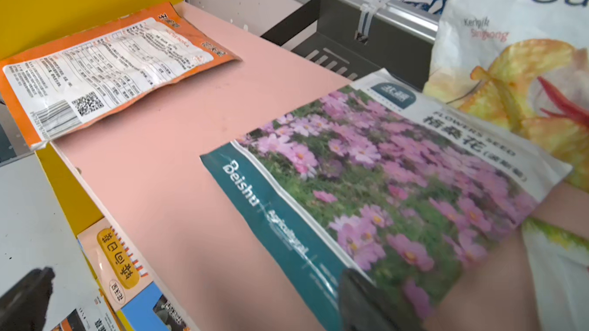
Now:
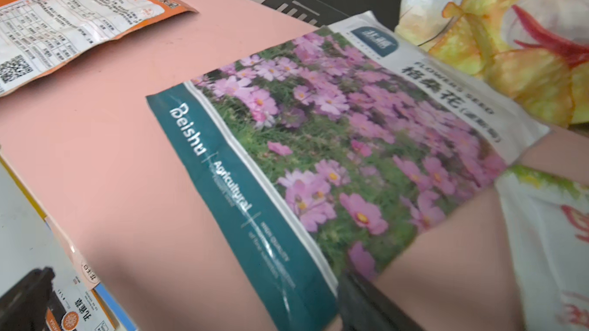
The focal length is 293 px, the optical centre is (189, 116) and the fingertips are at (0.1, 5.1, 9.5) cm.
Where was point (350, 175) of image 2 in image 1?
[393, 217]
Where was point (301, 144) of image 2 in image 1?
[343, 191]
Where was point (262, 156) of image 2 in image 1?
[310, 204]
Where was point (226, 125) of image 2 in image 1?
[274, 178]
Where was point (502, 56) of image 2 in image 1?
[529, 122]
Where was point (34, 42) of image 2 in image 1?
[103, 81]
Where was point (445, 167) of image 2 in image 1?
[478, 207]
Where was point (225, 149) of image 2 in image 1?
[277, 199]
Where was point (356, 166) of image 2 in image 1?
[397, 208]
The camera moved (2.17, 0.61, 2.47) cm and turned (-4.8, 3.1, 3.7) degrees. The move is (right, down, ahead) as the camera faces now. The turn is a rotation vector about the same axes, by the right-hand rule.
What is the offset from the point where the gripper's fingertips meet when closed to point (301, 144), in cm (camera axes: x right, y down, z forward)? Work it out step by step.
Same point in image 1: (343, 191)
Lens distortion: small
Corrected for the turn = (343, 191) rotated by (4.8, -3.1, -3.7) degrees = (325, 155)
Disparity in x = 325 - 301 = 24 px
Pixels from centre = 325 - 189 = 136 px
Depth = (focal length * move right - pixels from centre * move ahead) / disparity = (293 * 2.17 - 136 * 2.47) / 24 = (635.81 - 335.92) / 24 = 299.89 / 24 = 12.5 cm
Right of the camera = (x - centre x) * depth / focal length = (301 - 189) * 12.5 / 293 = 4.8 cm
Down from the camera = (y - centre y) * depth / focal length = (144 - 116) * 12.5 / 293 = 1.2 cm
From the fingertips = (right, down, depth) - fingertips = (4.8, 1.2, 12.5) - (0.1, 5.1, 9.5) = (4.7, -3.9, 3.0) cm
If I closed now, would that point be between the fingertips? no
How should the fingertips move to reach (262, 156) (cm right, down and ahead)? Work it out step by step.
Same point in image 1: (310, 204)
Lens distortion: small
Corrected for the turn = (310, 204) rotated by (4.8, -3.1, -3.7) degrees = (294, 169)
Disparity in x = 294 - 262 = 32 px
Pixels from centre = 294 - 189 = 105 px
Depth = (focal length * move right - pixels from centre * move ahead) / disparity = (293 * 2.17 - 105 * 2.47) / 32 = (635.81 - 259.35) / 32 = 376.46 / 32 = 11.8 cm
Right of the camera = (x - centre x) * depth / focal length = (262 - 189) * 11.8 / 293 = 2.9 cm
Down from the camera = (y - centre y) * depth / focal length = (156 - 116) * 11.8 / 293 = 1.6 cm
From the fingertips = (right, down, depth) - fingertips = (2.9, 1.6, 11.8) - (0.1, 5.1, 9.5) = (2.8, -3.5, 2.3) cm
If I closed now, would that point be between the fingertips? no
